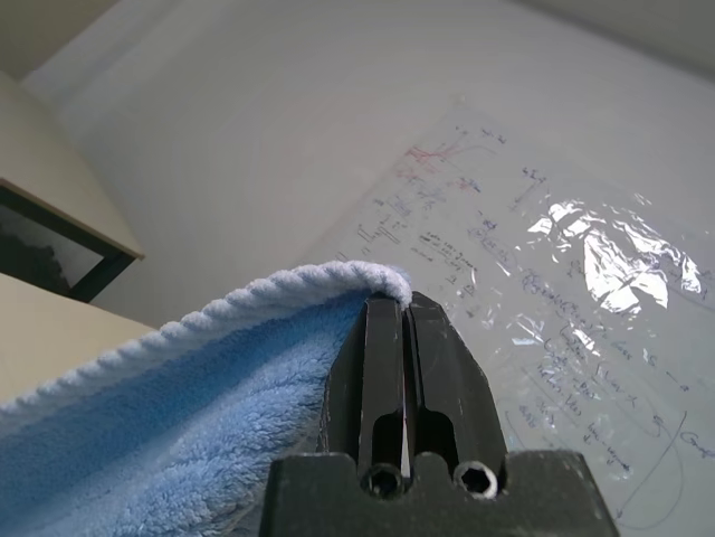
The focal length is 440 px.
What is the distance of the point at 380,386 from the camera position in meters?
0.086

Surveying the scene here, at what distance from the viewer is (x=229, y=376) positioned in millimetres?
133

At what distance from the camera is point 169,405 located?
131 mm

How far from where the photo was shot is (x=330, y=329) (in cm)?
13.0

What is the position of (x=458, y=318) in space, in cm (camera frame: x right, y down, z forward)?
(24.3, 11.2, 100.8)

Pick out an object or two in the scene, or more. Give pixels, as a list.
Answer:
- whiteboard [537, 223]

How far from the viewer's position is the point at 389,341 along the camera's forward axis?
98 millimetres

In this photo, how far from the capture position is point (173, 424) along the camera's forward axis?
0.131 m

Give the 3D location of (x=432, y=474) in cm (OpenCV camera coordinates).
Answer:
(1.2, 3.1, 6.5)

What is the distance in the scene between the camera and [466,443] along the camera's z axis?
73 mm

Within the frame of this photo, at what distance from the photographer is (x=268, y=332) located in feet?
0.435
